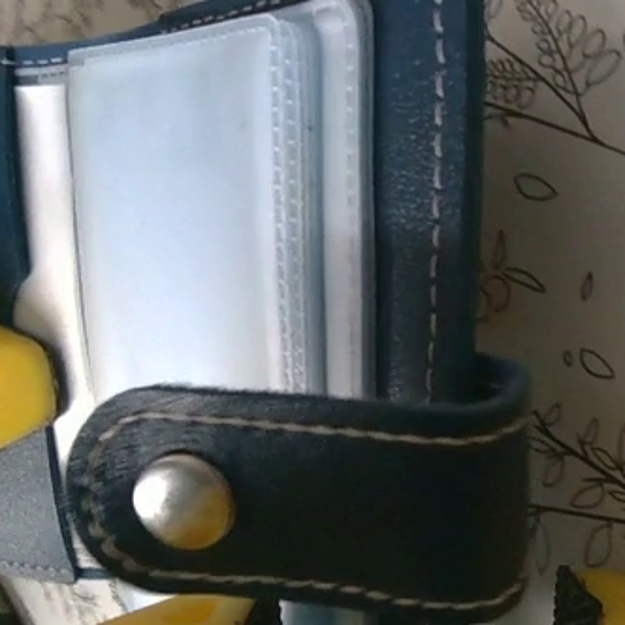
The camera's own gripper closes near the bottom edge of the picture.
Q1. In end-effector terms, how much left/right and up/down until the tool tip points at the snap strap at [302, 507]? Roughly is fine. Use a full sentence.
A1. In the plane perpendicular to the gripper's axis, the tool must move to align with the snap strap at [302, 507] by 11 millimetres left and 31 millimetres up.

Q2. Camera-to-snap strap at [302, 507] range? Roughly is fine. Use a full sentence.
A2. Seen from the camera, the snap strap at [302, 507] lies at a depth of 63 millimetres.

